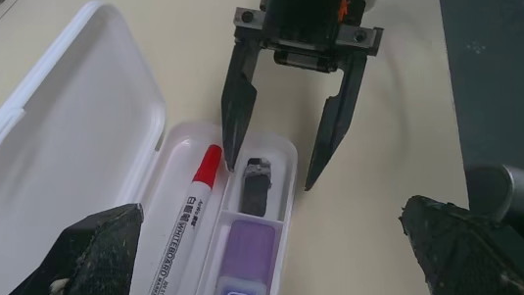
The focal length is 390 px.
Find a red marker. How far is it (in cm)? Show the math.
Pixel: (168, 276)
Opposite edges: (167, 243), (190, 252)
Span in the image = √((190 - 167)² + (252 - 243)²) = 25 px
True span ≈ 1.4 cm
Depth = focal length · true span / span in the image = 390 · 1.4 / 25 = 21.8 cm
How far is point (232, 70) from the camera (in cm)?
22.0
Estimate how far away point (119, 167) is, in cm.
22.2
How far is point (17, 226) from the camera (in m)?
0.149
